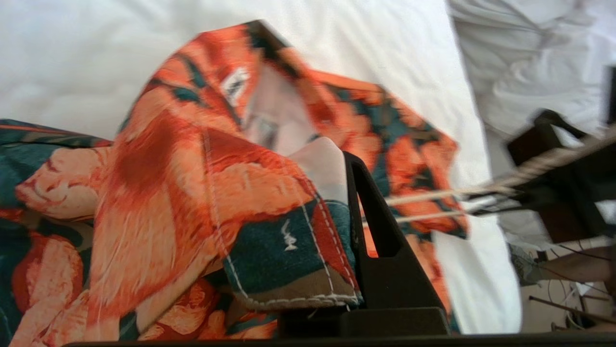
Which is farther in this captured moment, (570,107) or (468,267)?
(570,107)

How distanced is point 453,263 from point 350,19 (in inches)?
15.18

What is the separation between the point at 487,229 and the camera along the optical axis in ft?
1.67

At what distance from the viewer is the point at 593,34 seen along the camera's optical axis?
748mm

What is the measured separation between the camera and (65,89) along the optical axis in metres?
0.25

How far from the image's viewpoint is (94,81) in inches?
10.23

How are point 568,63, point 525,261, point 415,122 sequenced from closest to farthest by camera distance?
point 415,122, point 568,63, point 525,261

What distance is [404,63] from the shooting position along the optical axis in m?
0.47

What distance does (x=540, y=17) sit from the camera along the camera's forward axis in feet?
2.65

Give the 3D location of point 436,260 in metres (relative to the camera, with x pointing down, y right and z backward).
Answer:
(0.114, 0.178, -0.432)

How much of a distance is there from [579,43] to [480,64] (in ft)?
0.73

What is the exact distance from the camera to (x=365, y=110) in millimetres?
379

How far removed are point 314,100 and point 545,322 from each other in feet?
5.88

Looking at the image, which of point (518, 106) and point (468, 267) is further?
point (518, 106)

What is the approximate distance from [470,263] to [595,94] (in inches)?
24.67

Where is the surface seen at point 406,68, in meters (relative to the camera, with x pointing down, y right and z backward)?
(-0.169, 0.150, -0.477)

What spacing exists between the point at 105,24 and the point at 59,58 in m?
0.05

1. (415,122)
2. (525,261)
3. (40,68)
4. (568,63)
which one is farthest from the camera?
(525,261)

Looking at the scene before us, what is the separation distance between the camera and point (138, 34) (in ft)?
0.92

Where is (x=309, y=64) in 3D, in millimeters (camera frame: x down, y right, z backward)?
(-138, 0, -377)

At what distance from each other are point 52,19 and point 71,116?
81mm

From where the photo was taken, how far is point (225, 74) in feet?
0.71
